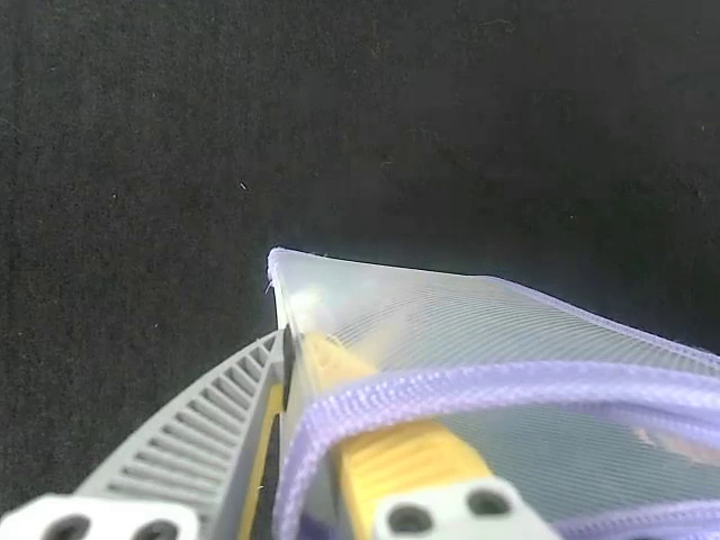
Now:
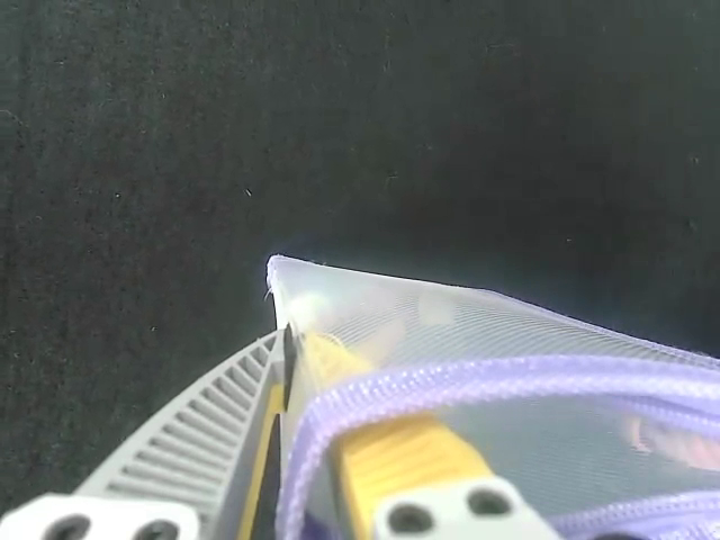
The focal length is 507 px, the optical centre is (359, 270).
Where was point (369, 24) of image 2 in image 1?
[356, 8]
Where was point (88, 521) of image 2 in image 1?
on the gripper
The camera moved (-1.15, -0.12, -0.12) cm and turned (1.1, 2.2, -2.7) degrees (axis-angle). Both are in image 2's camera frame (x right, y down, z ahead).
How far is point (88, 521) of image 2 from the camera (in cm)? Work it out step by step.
In image 1: it moves with the camera, so can't triangulate
Estimated depth ≈ 7.1 cm
